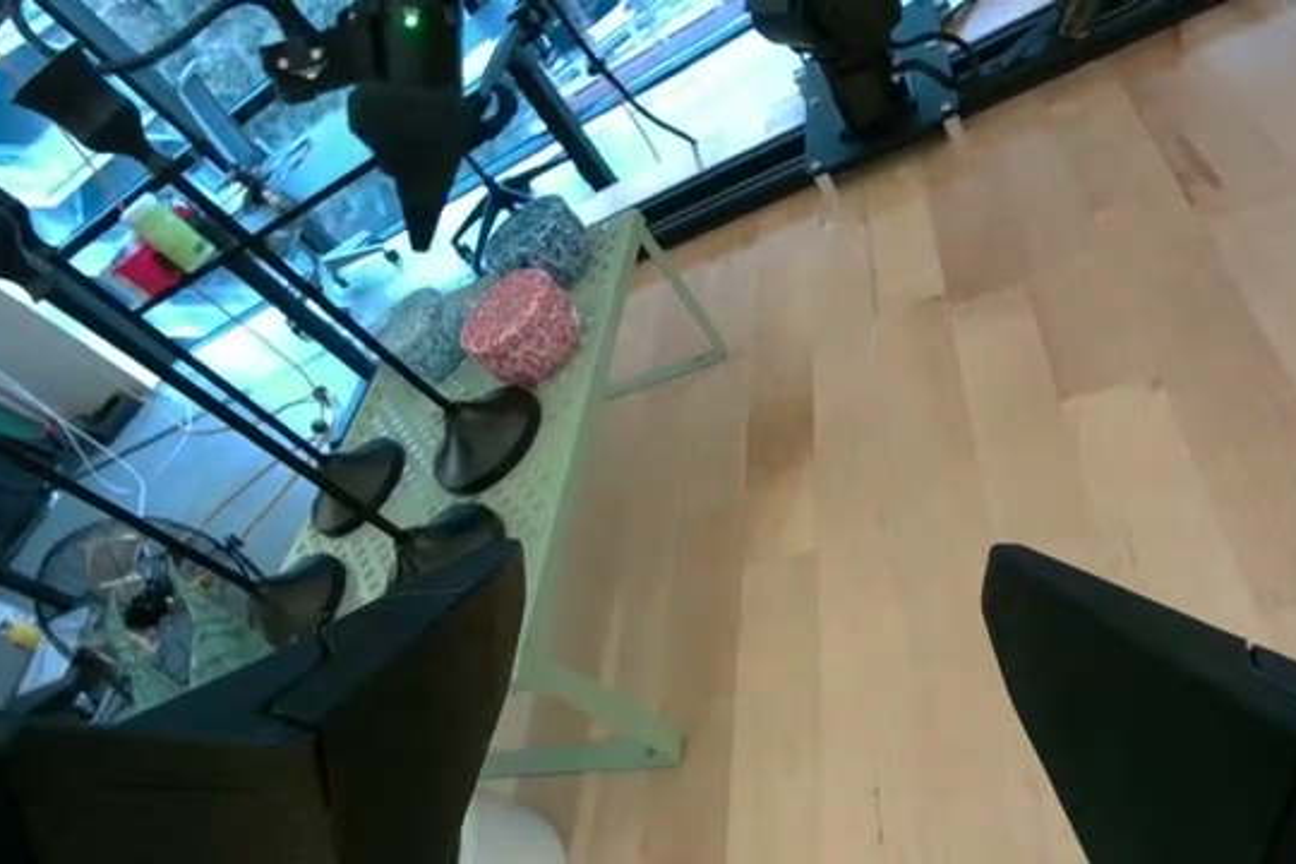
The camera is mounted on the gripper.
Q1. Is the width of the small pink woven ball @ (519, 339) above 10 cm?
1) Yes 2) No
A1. 2

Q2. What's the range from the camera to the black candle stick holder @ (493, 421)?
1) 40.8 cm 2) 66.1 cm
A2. 1

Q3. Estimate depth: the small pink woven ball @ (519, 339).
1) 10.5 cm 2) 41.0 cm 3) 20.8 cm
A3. 2

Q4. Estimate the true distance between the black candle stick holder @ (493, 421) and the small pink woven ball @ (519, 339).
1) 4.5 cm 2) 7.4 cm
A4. 1

